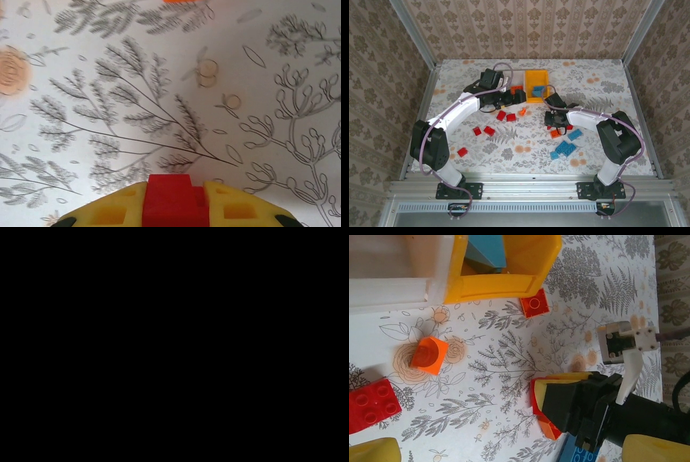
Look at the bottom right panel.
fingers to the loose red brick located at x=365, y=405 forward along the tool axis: 7.8 centimeters.
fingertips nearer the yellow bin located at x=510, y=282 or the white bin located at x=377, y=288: The white bin.
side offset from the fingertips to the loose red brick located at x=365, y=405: 11.6 centimeters left.
